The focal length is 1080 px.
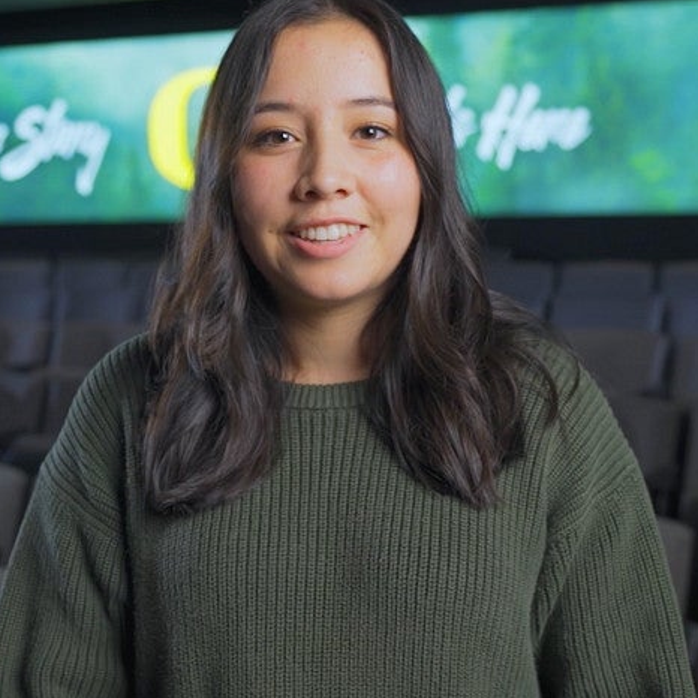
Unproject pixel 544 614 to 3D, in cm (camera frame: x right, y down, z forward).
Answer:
(13, 18, 73)

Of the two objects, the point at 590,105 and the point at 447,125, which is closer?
the point at 447,125

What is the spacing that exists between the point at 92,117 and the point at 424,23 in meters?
1.90

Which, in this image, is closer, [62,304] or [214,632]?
[214,632]

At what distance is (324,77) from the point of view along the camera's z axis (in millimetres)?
700

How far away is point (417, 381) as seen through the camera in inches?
28.8

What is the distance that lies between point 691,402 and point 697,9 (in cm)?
312

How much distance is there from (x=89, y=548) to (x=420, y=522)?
224 millimetres

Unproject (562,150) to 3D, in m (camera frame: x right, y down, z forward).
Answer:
(0.98, -0.91, 5.01)

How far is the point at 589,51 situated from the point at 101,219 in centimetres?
272

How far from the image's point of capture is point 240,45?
0.72 metres

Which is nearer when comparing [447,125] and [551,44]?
[447,125]

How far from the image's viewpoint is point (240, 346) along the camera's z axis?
749 millimetres

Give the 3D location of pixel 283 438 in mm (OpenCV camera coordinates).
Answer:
(-44, 60, 728)

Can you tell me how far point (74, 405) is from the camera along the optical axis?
769 mm

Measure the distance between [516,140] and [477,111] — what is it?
0.75ft

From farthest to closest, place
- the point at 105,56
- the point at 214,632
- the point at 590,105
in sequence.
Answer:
1. the point at 105,56
2. the point at 590,105
3. the point at 214,632

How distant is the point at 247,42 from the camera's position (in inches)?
28.1

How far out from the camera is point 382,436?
28.4 inches

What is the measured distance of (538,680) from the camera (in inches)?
30.2

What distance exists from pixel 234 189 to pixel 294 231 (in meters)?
0.06

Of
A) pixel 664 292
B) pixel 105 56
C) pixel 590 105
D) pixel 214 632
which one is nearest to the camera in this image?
pixel 214 632

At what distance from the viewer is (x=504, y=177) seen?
16.8 ft
